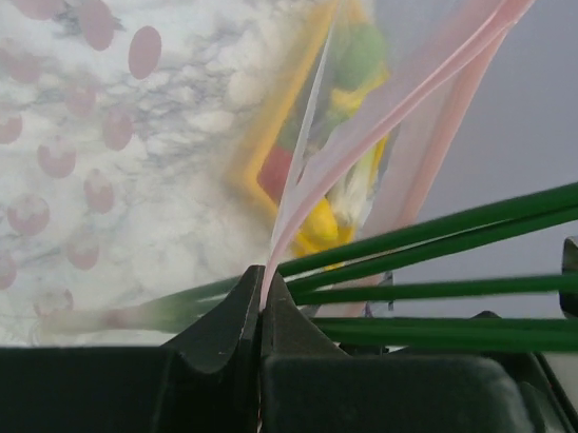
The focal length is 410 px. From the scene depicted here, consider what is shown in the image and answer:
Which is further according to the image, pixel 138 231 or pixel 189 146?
pixel 189 146

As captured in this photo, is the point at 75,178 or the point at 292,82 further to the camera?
the point at 292,82

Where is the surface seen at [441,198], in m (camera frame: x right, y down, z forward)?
(0.303, -0.035, 0.829)

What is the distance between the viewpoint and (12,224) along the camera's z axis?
1.094ft

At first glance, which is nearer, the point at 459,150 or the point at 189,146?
the point at 189,146

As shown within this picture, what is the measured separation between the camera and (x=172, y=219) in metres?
0.461

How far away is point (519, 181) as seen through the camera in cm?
74.4

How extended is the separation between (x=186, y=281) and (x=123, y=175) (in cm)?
14.4

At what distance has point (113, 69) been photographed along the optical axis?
0.399 metres

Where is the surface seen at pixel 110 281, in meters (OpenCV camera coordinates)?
(-0.178, 0.065, 0.405)

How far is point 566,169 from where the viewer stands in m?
0.700

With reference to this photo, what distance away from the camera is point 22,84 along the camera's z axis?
13.23 inches

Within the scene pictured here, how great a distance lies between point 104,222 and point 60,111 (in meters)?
0.108

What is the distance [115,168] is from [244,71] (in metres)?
0.227

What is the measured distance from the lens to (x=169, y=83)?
1.479 ft

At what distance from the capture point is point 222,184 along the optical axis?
519mm

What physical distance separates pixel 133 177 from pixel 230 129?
0.153 m
